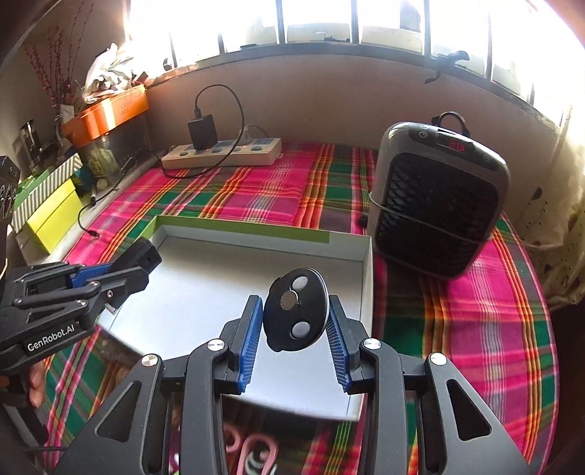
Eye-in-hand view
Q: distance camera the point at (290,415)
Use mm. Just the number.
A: 124
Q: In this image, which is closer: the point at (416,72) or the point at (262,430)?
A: point at (262,430)
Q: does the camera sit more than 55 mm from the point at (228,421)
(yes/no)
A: yes
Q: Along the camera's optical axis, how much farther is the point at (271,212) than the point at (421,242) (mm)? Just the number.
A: 108
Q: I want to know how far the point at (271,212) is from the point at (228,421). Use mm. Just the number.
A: 229
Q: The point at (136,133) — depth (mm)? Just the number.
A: 429
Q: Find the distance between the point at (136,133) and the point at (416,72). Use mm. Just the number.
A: 650
